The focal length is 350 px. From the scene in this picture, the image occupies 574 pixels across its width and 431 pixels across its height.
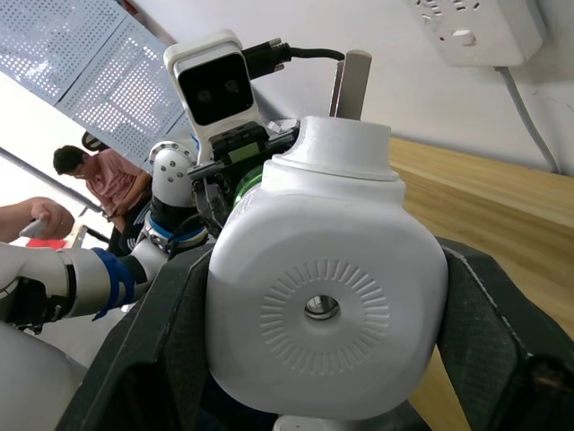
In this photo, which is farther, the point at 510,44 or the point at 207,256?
the point at 510,44

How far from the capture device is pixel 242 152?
0.709 feet

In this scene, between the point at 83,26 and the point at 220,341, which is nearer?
the point at 220,341

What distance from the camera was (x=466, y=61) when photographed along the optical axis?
34.0cm

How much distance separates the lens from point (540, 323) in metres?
0.061

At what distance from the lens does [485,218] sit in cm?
44.5

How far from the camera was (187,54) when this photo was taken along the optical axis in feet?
0.648

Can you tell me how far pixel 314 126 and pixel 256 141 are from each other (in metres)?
0.141

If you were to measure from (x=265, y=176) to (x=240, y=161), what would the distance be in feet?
0.428

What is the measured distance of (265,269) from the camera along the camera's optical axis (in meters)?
0.078

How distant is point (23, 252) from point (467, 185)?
527mm

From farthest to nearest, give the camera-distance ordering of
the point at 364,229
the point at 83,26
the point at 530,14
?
the point at 83,26 → the point at 530,14 → the point at 364,229

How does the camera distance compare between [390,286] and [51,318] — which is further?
[51,318]

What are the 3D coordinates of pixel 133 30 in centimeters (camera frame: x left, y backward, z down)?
(52.4, -120.0, -62.8)

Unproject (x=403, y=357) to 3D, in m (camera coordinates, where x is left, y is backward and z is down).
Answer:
(-0.027, -0.082, 0.033)

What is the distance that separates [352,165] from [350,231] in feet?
0.050

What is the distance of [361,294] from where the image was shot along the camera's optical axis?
0.080m

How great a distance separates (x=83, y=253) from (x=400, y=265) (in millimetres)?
357

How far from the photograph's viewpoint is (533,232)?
1.285 ft

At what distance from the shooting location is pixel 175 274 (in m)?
0.079

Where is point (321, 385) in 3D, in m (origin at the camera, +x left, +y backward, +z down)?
(-0.008, -0.085, 0.041)

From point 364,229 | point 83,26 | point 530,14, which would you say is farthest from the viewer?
point 83,26
